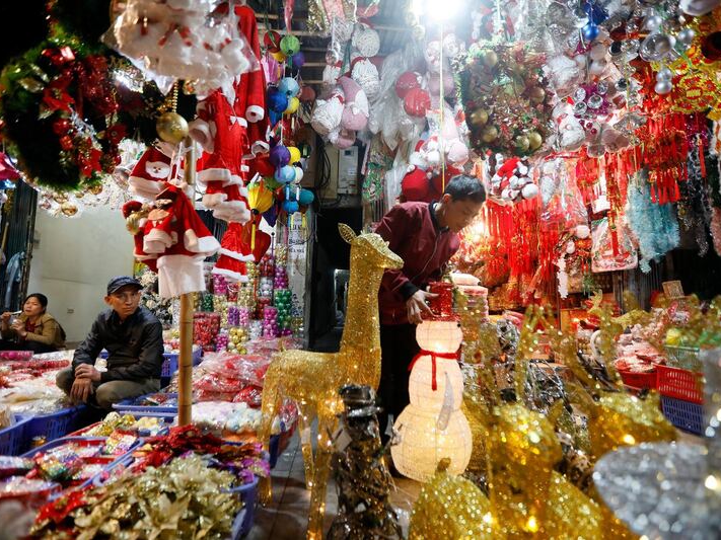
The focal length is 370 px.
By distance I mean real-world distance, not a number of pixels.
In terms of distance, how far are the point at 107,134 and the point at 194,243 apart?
0.68 metres

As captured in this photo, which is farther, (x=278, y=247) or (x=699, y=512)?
(x=278, y=247)

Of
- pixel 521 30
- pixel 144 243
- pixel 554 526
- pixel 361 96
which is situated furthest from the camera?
pixel 361 96

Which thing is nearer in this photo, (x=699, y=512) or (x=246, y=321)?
(x=699, y=512)

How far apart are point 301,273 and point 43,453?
4.80 m

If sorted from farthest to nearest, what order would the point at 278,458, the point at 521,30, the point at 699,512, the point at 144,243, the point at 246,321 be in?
the point at 246,321, the point at 521,30, the point at 278,458, the point at 144,243, the point at 699,512

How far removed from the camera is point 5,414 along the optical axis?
1874 mm

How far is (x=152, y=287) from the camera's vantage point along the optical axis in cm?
594

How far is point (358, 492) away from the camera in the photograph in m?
1.01

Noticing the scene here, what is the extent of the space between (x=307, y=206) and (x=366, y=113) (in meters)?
2.36

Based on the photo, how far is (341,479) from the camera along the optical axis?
1.04 meters

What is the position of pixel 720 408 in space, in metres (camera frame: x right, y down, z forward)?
(0.46, 0.18, 0.47)

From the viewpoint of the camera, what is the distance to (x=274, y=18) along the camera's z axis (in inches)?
141

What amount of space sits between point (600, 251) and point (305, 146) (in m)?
4.17

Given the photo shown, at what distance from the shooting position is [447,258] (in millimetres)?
2381

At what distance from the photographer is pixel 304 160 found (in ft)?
17.9

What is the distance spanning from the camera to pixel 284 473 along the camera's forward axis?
206 cm

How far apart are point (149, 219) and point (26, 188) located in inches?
228

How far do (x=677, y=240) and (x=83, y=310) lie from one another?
885 centimetres

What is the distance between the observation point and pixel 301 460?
2.27 m

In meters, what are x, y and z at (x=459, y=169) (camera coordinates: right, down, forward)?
(0.94, -0.95, 3.54)

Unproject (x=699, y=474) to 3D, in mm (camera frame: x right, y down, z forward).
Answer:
(414, 251, 451)

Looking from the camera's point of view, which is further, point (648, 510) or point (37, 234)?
point (37, 234)
